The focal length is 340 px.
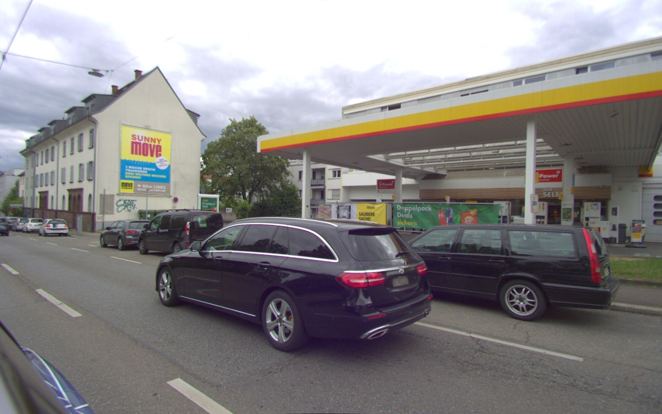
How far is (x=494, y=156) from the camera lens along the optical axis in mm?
20186

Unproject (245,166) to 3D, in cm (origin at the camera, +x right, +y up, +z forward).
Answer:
(-930, 447, 3978)

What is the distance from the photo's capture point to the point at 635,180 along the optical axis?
22.7 meters

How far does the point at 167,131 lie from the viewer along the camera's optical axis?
37.0m

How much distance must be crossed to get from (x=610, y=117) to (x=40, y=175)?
63764 mm

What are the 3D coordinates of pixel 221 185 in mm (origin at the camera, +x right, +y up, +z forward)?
(-11994, 2315, 39614)

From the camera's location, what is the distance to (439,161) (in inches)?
882

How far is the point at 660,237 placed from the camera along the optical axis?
2192 cm

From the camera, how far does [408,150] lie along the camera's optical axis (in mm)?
18240

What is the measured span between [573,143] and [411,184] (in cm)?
1947

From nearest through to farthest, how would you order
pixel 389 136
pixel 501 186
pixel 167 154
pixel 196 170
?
pixel 389 136 → pixel 501 186 → pixel 167 154 → pixel 196 170

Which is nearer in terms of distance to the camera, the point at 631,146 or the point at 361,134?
the point at 361,134

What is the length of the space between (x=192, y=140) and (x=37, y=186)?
3107cm

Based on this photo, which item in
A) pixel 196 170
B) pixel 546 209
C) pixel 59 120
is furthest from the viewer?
pixel 59 120

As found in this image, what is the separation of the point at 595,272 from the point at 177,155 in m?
39.4

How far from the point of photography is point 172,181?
37.6 meters

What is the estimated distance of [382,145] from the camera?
1760 cm

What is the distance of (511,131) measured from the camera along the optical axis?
45.8 feet

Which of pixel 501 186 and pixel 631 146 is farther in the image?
pixel 501 186

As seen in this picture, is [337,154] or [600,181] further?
[600,181]

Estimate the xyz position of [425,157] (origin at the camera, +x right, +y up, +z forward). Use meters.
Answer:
(6.76, 3.16, 23.22)

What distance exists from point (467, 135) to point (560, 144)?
15.5 feet

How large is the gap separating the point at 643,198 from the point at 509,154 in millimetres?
10819
